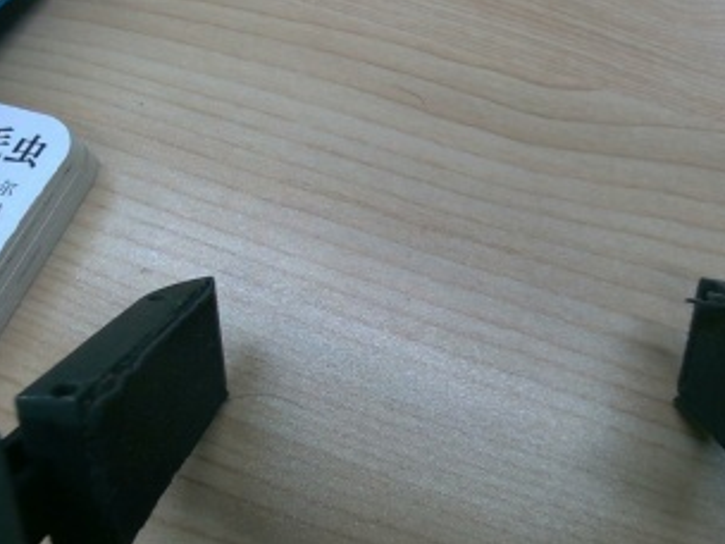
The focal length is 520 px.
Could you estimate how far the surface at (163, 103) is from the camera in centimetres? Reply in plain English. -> I'd estimate 13.2 cm.
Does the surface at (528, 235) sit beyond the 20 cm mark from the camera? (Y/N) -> N.
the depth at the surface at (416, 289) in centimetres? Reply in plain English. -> About 10.7 cm.
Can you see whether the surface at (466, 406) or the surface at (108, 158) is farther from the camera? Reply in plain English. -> The surface at (108, 158) is farther.
